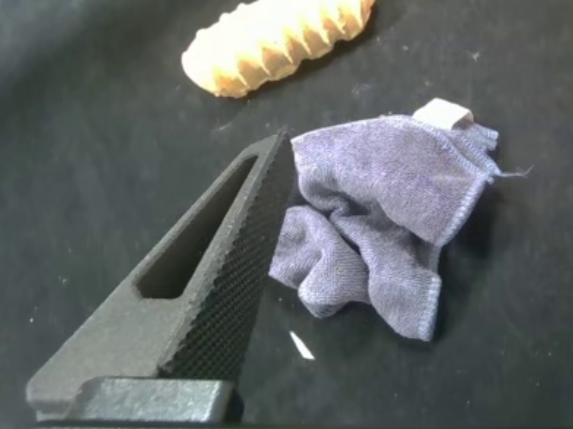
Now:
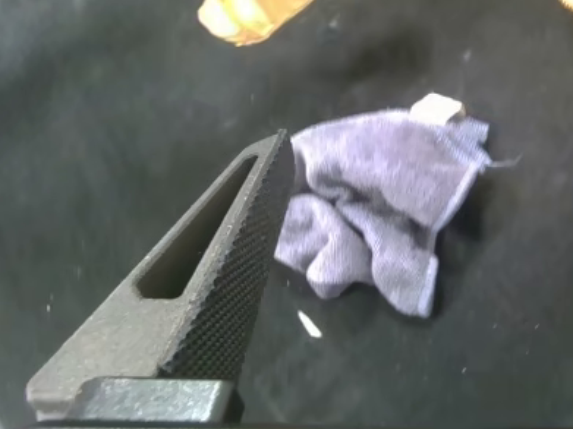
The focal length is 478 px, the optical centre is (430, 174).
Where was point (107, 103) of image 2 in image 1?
[101, 104]
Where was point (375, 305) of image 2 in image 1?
[372, 327]
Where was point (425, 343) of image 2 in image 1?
[426, 370]
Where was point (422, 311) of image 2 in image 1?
[423, 334]
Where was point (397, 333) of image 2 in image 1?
[396, 358]
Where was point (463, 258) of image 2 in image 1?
[469, 278]
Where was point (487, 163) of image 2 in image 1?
[496, 173]
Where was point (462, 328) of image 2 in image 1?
[466, 355]
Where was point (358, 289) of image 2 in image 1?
[354, 309]
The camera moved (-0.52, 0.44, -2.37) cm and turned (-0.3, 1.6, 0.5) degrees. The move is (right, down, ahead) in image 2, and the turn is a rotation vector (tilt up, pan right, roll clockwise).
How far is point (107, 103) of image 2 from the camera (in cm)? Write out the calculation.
In image 1: (101, 104)
Lens distortion: small
Without the rotation = (101, 104) rotated by (0.3, -1.6, -0.5) degrees = (80, 103)
Disparity in x = 80 - 107 = -27 px
Pixels from centre = 80 - 430 = -350 px
Depth = (focal length * move right - pixels from centre * move ahead) / disparity = (478 * (-0.52) - (-350) * (-2.37)) / (-27) = (-248.56 - 829.5) / (-27) = -1078.06 / (-27) = 39.9 cm
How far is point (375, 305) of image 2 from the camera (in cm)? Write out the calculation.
In image 1: (372, 327)
Lens distortion: small
Without the rotation = (372, 327) rotated by (0.3, -1.6, -0.5) degrees = (360, 325)
Disparity in y = 325 - 305 = 20 px
Pixels from centre = 325 - 174 = 151 px
Depth = (focal length * move down - pixels from centre * move ahead) / disparity = (478 * 0.44 - 151 * (-2.37)) / 20 = (210.32 - (-357.87)) / 20 = 568.19 / 20 = 28.4 cm
